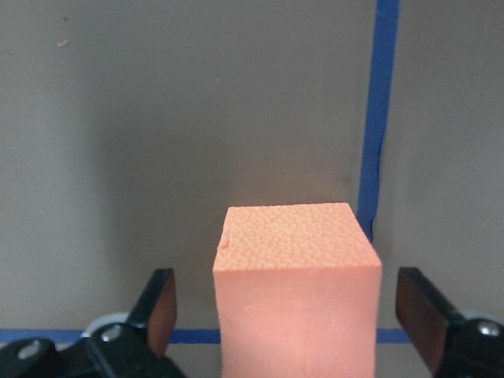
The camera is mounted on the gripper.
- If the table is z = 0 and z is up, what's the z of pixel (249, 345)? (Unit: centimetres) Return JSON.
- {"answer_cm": 5.9}
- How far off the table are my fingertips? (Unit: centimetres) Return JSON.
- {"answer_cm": 3.4}
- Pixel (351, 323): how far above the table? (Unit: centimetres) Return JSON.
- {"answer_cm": 5.9}
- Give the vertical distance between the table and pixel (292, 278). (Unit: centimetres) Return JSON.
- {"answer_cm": 5.8}
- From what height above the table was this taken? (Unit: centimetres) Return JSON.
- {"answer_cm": 17.4}
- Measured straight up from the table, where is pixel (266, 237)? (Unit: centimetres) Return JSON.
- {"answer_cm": 3.5}
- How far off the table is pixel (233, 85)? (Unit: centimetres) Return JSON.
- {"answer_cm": 0.0}
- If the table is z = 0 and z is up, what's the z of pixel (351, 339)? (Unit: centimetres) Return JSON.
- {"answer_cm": 6.0}
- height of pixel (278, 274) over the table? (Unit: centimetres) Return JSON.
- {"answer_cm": 5.8}
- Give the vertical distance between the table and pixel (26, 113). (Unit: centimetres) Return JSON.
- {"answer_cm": 0.0}
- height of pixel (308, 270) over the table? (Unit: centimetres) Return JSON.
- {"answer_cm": 5.8}
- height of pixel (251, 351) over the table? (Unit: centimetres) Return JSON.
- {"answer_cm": 5.9}
